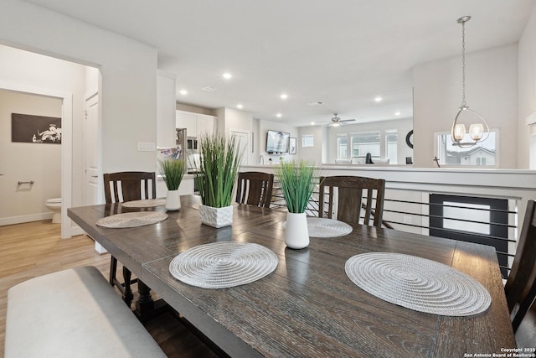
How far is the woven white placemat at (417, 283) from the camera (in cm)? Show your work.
Endpoints: (344, 266), (491, 302)
Real span ≈ 40.3 cm
Span in the image = √((491 - 344)² + (302 - 266)²) = 151 px
Focal length ≈ 250 px
Distance from the camera = focal length × real span / span in the image = 250 × 40.3 / 151 = 66.7 cm
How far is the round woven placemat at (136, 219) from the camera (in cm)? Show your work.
Endpoints: (96, 222), (167, 217)
Real span ≈ 39.0 cm
Span in the image = √((167 - 96)² + (222 - 217)²) = 71 px
Distance from the camera = focal length × real span / span in the image = 250 × 39.0 / 71 = 137.3 cm
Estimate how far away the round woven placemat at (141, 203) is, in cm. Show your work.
Endpoints: (121, 205), (165, 202)
Real span ≈ 32.4 cm
Span in the image = √((165 - 121)² + (205 - 202)²) = 44 px
Distance from the camera = focal length × real span / span in the image = 250 × 32.4 / 44 = 184.1 cm
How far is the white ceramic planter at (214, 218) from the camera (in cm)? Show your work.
Endpoints: (199, 216), (233, 216)
Real span ≈ 17.0 cm
Span in the image = 233 - 199 = 34 px
Distance from the camera = focal length × real span / span in the image = 250 × 17.0 / 34 = 125.0 cm
